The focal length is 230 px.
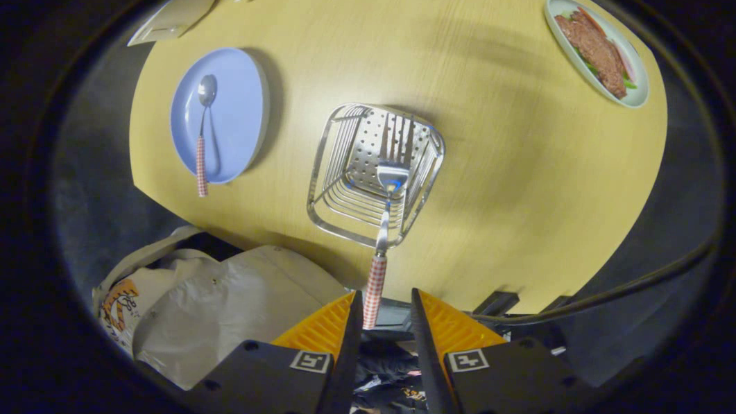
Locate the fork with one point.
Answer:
(381,238)

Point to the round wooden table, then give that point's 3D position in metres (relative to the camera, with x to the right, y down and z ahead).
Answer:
(499, 176), at (0.144, -0.039, 0.218)

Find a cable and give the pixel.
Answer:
[638, 283]

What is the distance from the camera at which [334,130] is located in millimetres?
235

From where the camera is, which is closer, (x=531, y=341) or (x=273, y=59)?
(x=531, y=341)

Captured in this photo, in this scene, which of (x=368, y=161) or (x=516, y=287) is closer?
(x=368, y=161)

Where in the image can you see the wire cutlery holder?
(322, 155)

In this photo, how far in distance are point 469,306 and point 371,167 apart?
12.62 inches

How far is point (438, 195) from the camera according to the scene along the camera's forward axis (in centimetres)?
24.8

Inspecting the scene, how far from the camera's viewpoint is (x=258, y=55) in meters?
0.198

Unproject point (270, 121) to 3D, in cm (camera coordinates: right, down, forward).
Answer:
(-12.4, -11.9, 24.5)

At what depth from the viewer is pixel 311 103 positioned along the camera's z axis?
224 millimetres

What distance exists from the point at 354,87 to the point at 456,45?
117 mm

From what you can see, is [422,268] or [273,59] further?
[422,268]

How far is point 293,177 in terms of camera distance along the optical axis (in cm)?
28.1

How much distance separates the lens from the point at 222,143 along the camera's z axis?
263 millimetres

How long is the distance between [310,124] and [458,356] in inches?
10.41

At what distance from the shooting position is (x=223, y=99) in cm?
22.7

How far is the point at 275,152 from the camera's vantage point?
0.266 metres

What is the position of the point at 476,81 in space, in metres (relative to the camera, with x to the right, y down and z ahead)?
(0.102, -0.143, 0.173)

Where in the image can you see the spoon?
(203, 134)

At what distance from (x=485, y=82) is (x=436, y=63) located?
5.3cm

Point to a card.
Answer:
(177, 13)
